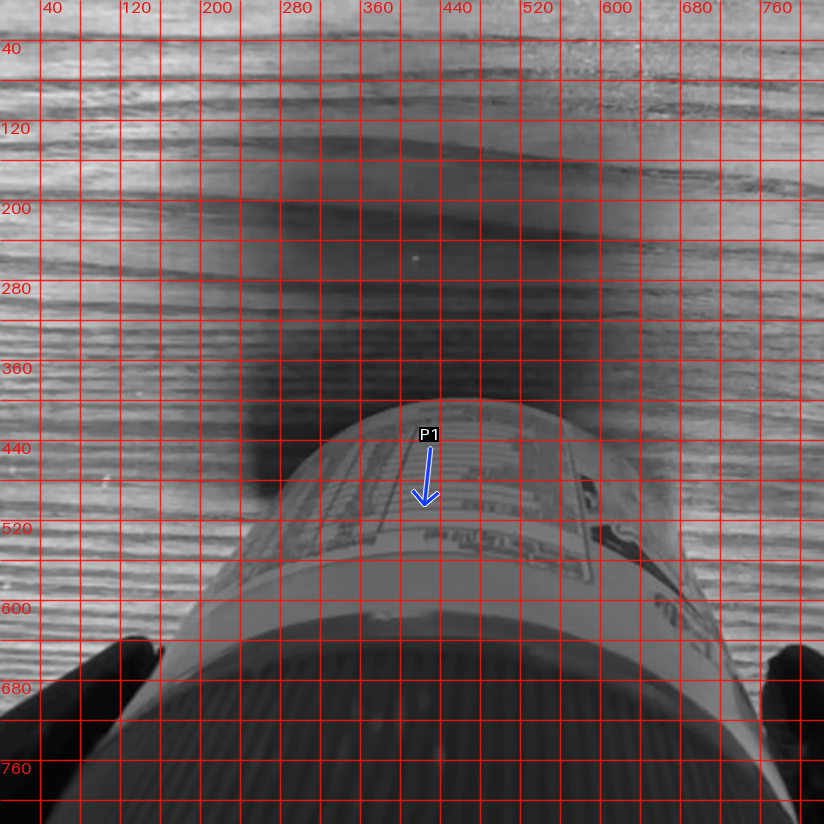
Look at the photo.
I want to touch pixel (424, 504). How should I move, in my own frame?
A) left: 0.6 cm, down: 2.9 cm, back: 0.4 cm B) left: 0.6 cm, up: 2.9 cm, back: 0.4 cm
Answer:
B
